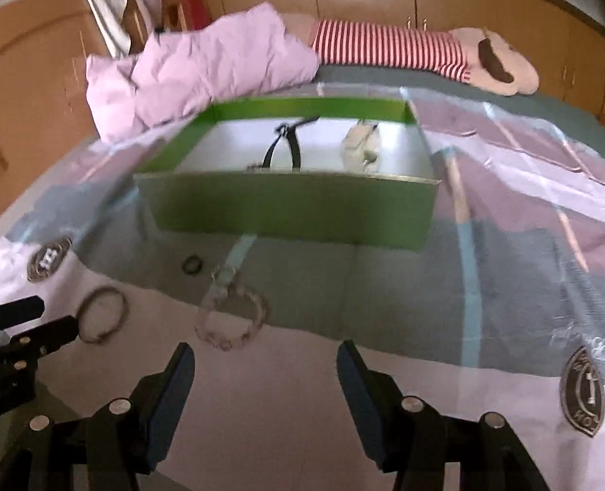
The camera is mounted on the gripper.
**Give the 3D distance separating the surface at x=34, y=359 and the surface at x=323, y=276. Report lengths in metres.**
0.216

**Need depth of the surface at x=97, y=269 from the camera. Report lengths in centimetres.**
26.5

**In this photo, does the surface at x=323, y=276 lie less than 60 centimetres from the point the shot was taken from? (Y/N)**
Y

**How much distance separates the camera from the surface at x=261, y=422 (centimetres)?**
16.2

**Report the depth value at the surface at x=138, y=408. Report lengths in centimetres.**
6.5

